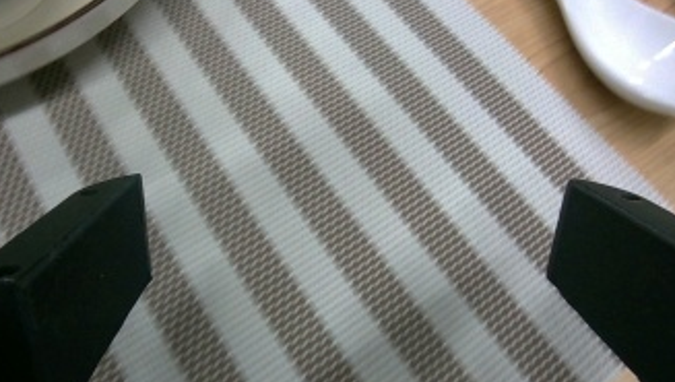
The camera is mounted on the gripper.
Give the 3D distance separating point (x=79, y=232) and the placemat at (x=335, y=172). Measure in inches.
2.9

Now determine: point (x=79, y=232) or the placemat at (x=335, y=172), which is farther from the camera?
placemat at (x=335, y=172)

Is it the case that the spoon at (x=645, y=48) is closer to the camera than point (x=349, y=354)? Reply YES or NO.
NO

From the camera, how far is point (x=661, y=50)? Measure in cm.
14.9

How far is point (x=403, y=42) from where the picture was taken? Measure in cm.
15.1

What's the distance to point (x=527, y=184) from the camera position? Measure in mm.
135

